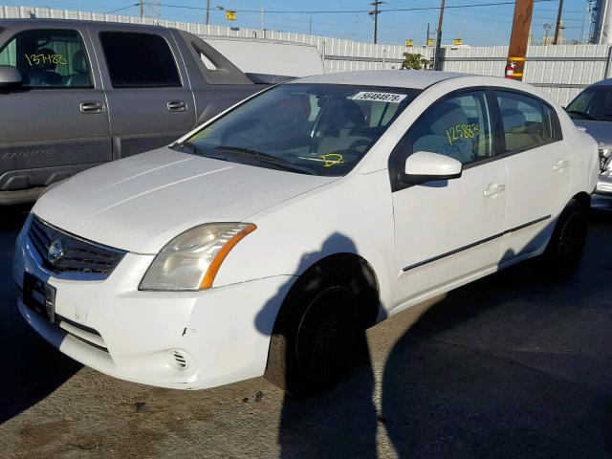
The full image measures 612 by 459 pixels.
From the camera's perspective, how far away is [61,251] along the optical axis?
8.95 feet

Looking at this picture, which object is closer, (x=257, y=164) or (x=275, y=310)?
(x=275, y=310)

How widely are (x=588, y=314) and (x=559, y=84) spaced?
17.3m

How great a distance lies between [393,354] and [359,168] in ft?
3.72

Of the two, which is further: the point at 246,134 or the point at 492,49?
the point at 492,49

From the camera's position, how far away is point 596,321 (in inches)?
161

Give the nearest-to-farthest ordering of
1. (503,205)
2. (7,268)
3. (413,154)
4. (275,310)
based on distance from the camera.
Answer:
1. (275,310)
2. (413,154)
3. (503,205)
4. (7,268)

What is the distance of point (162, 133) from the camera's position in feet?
19.2

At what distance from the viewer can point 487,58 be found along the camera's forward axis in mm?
21469

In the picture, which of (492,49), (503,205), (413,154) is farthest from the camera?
(492,49)

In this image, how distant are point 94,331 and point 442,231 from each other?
189cm

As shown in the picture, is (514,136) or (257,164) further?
(514,136)

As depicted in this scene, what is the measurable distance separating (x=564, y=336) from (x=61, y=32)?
4829mm

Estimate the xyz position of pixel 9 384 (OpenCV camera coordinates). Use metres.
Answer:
(-1.48, 0.77, 3.01)

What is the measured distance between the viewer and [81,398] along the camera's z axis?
2.94 metres

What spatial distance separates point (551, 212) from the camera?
4.31 metres

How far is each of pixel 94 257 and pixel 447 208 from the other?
1877 millimetres

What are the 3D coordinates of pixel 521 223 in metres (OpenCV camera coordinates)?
(1.43, -0.04, 4.02)

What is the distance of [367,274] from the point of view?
300 cm

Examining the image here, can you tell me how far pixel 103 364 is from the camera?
2.62 metres

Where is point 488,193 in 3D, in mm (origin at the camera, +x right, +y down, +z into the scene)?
(1095, -215, 3631)

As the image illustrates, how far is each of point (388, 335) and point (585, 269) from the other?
7.91 ft

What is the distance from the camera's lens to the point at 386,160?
3.15m
